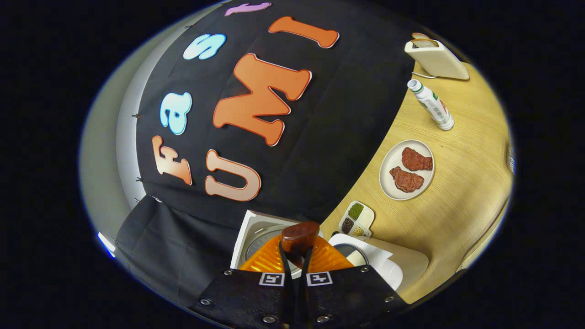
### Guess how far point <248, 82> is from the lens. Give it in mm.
453 mm, roughly.

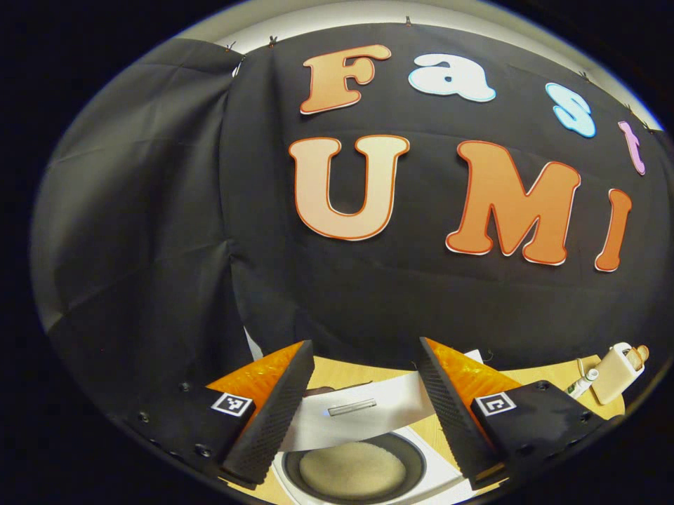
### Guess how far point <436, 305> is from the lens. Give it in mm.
516 mm, roughly.

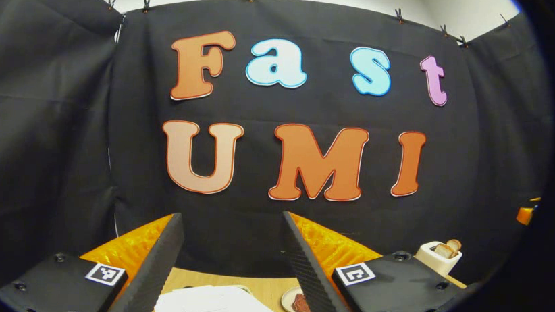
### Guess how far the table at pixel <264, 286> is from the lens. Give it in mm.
667 mm, roughly.

